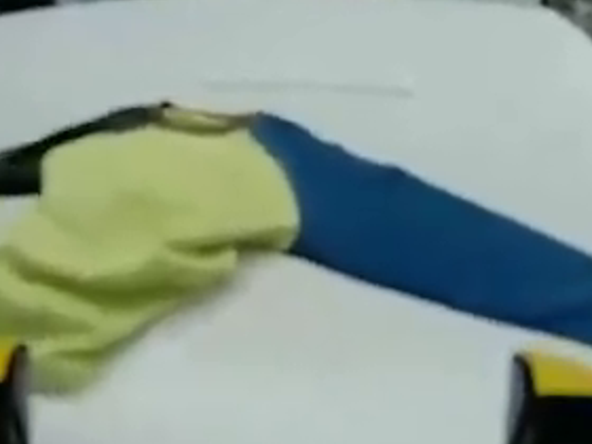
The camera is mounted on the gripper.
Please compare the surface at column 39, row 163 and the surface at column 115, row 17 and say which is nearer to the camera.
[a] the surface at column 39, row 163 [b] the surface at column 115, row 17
a
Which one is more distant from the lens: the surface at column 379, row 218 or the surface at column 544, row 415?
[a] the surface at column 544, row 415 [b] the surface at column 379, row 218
b
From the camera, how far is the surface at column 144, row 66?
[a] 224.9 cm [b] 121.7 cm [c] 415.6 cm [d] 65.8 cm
d
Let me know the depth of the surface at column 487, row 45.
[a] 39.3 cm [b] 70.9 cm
b
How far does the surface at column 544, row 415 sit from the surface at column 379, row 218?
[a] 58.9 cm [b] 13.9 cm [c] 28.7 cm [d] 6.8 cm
c
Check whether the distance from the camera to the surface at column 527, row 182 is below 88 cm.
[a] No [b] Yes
b
